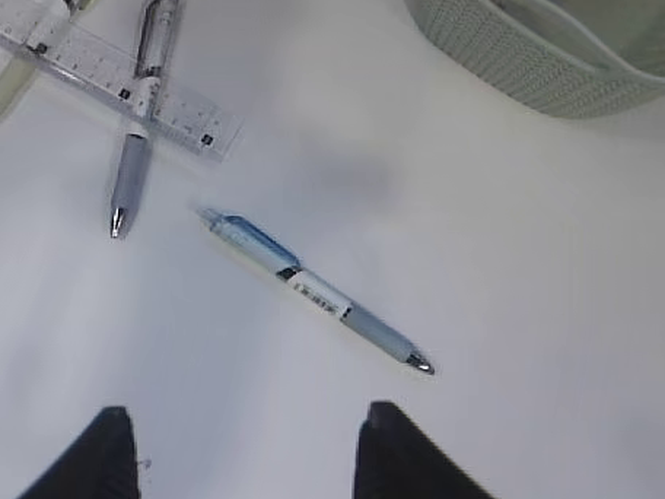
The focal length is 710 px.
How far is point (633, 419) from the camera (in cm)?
37.7
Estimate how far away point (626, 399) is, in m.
0.378
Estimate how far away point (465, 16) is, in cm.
34.4
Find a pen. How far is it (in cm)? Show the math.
Location: (231, 228)
Edges: (203, 209), (434, 368)
Apparent span = √((434 - 203)² + (368 - 209)²) = 280 px
Real span ≈ 14.7 cm
Depth = focal length · real span / apparent span = 710 · 14.7 / 280 = 37.3 cm
